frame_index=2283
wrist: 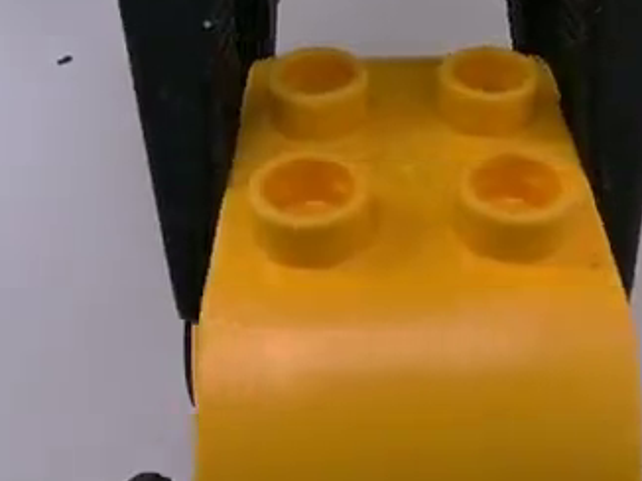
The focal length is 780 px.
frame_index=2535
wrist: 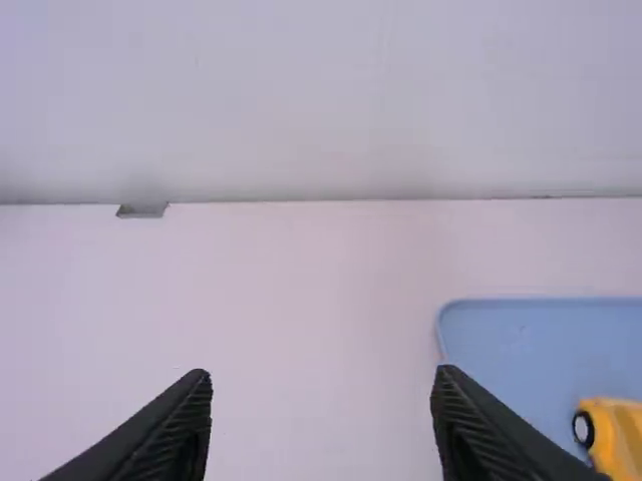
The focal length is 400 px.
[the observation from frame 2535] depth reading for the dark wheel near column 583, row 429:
326 millimetres
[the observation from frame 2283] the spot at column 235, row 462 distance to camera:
62 millimetres
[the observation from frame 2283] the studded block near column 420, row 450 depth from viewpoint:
61 millimetres
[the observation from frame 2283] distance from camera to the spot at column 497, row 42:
192 millimetres
